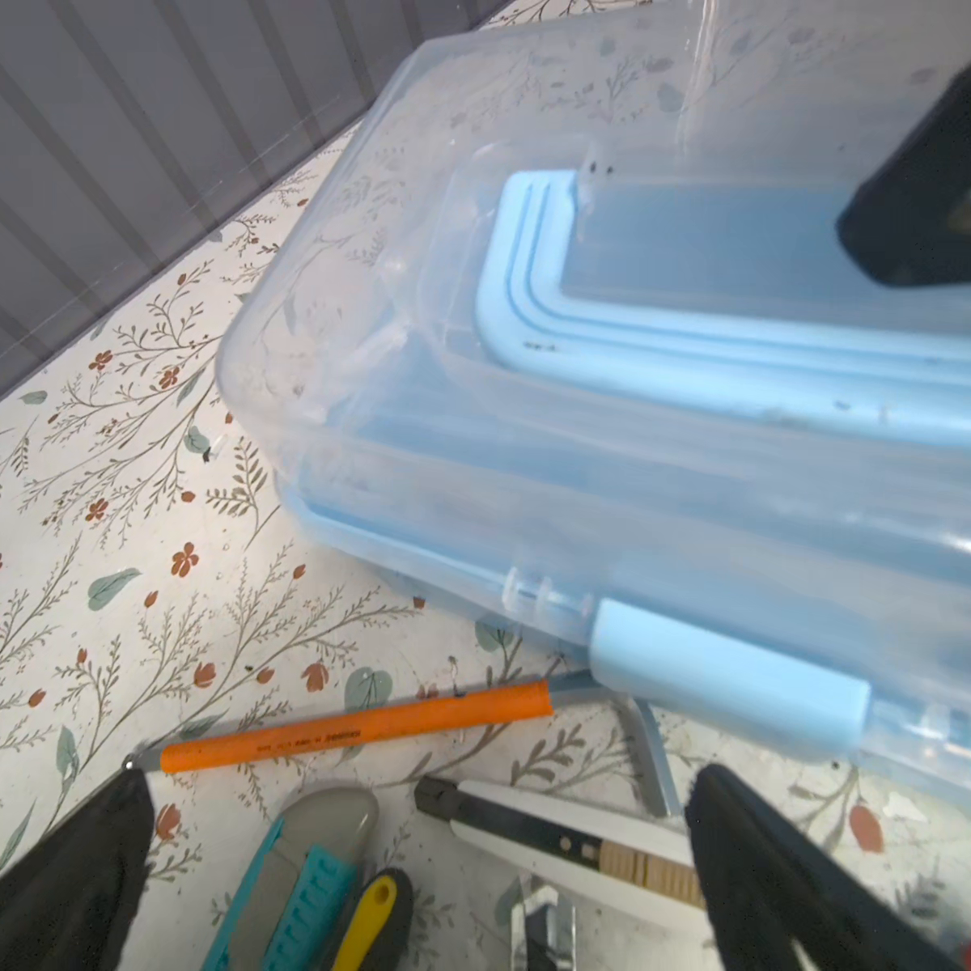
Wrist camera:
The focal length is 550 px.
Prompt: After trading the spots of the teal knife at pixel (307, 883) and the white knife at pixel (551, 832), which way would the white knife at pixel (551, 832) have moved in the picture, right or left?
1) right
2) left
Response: 2)

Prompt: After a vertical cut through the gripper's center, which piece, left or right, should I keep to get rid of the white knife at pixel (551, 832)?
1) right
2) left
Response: 2)

